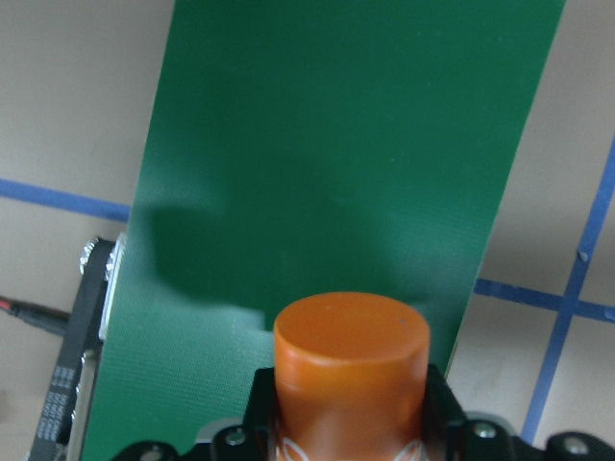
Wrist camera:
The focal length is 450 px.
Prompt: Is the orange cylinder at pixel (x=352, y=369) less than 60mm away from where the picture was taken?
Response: no

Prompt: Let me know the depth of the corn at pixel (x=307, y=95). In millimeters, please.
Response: not in frame

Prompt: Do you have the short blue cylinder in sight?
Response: no

